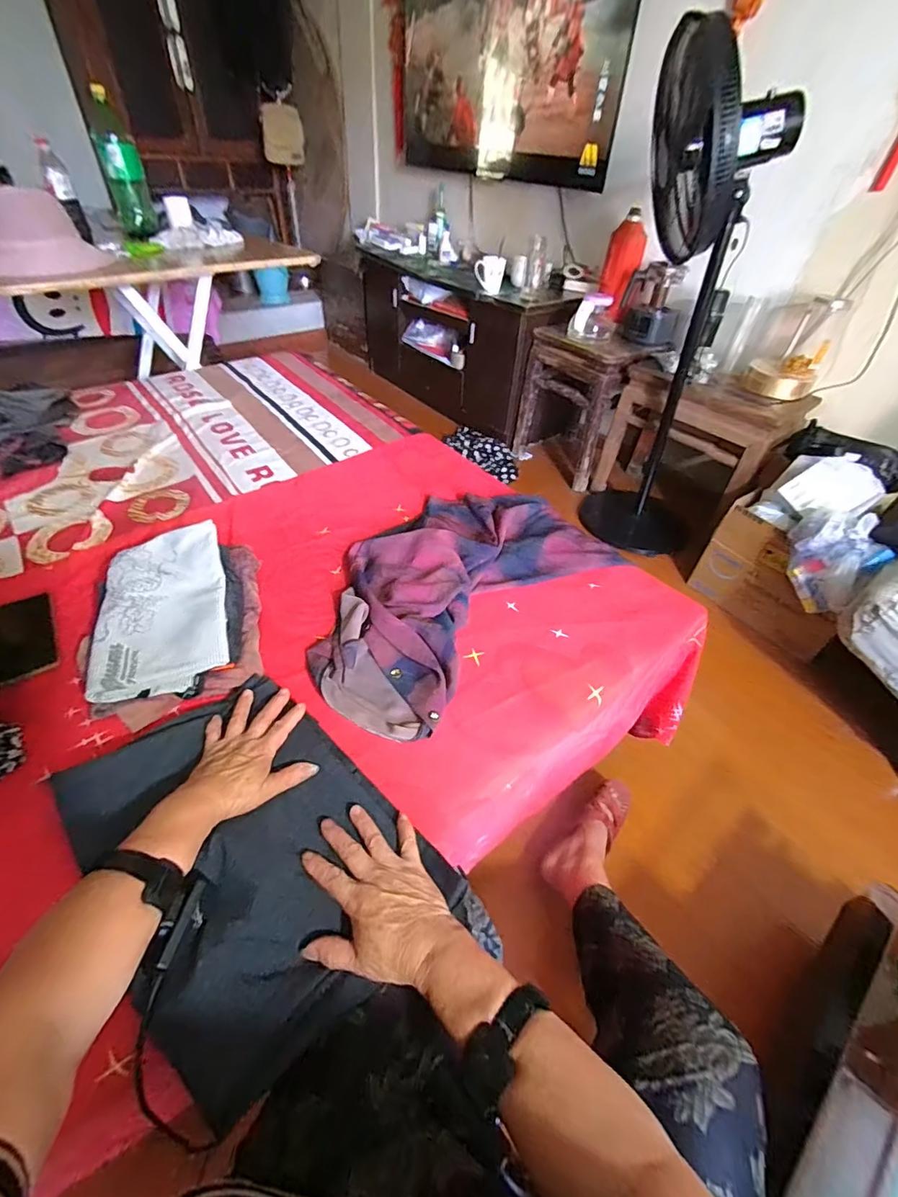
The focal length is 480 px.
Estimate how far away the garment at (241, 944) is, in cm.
50.3
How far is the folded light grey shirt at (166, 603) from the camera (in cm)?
66.9
